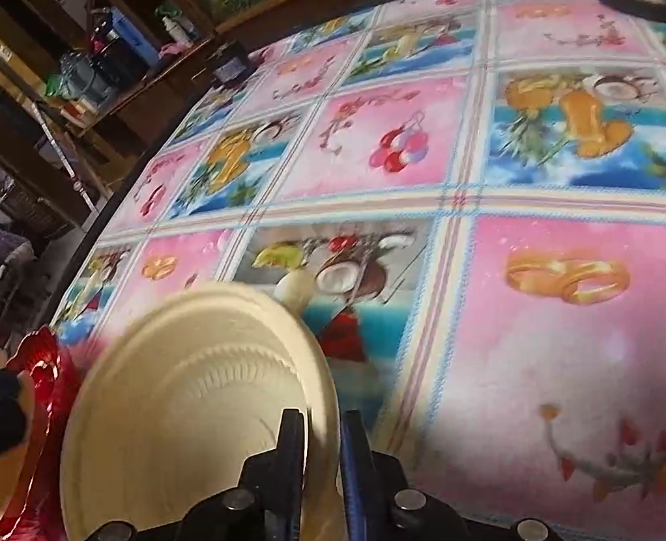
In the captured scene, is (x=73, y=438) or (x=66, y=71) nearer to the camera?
(x=73, y=438)

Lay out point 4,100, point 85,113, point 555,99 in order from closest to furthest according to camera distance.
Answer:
1. point 555,99
2. point 85,113
3. point 4,100

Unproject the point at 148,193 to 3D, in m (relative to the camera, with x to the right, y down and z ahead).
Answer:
(-0.217, -0.096, 0.436)

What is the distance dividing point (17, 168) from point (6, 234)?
626 mm

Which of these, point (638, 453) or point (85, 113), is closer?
point (638, 453)

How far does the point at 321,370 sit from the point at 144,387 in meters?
0.11

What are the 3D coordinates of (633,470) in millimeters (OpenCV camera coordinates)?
(102, 62, 92)

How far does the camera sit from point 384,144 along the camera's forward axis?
0.840 ft

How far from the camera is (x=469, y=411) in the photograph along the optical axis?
0.14m

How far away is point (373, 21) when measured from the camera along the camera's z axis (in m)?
0.43

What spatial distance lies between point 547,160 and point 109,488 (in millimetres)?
279

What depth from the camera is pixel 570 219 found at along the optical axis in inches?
6.28

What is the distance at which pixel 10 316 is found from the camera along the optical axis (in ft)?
7.83

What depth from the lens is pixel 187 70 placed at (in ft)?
4.37

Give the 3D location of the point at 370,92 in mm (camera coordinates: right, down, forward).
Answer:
(32, -150, 311)

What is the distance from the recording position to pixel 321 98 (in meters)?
0.35

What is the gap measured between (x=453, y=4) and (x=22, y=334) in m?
3.42

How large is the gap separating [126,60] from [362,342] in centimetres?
181.3

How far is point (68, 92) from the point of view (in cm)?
150.5

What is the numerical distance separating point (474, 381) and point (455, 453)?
0.03 m

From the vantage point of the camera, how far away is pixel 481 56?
27.4 centimetres

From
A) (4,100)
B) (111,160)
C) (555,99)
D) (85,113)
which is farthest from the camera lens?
(4,100)

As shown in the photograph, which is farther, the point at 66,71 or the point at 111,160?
the point at 111,160
